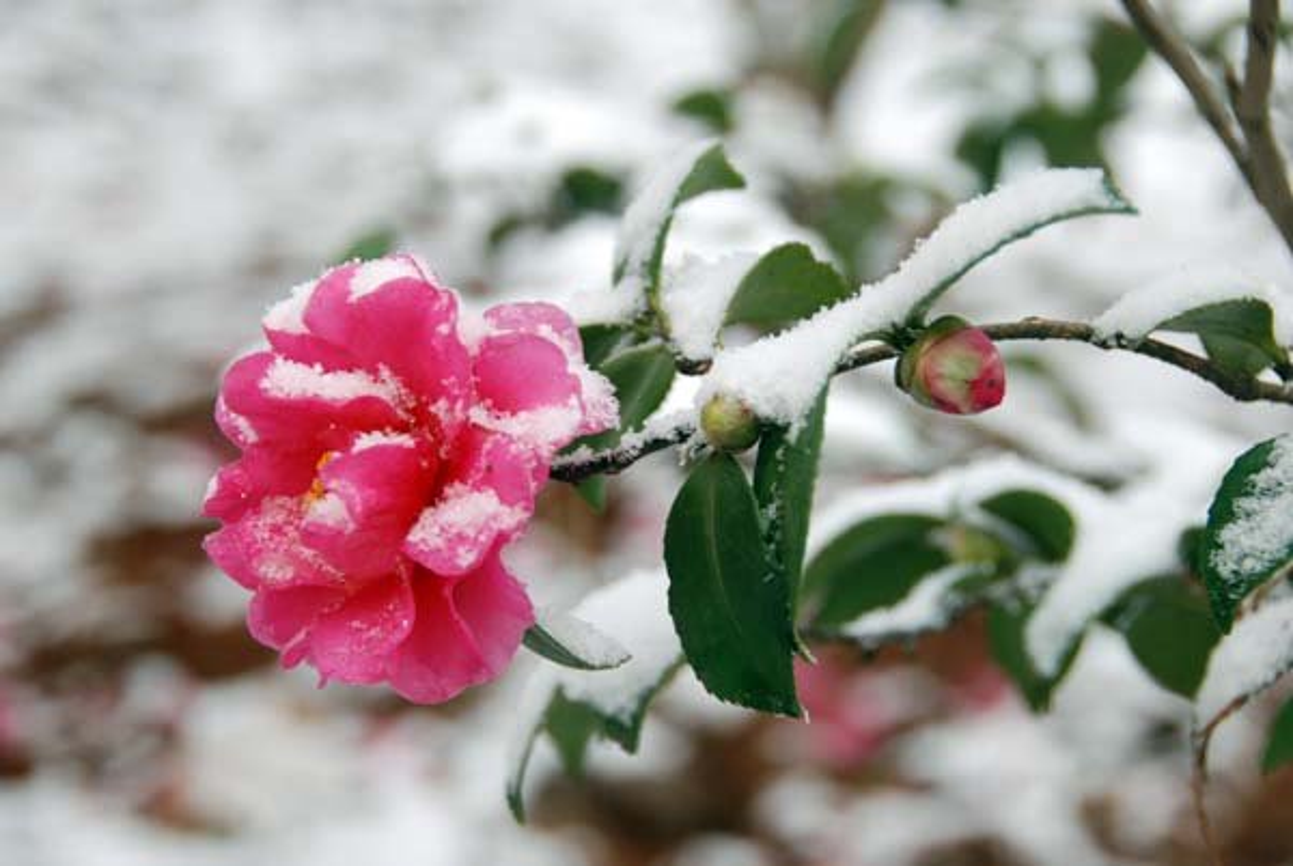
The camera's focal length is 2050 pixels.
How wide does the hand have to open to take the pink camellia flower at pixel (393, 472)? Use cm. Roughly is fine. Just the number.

7

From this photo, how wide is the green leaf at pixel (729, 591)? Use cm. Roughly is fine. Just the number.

2

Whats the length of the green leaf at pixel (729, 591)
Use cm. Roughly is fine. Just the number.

5

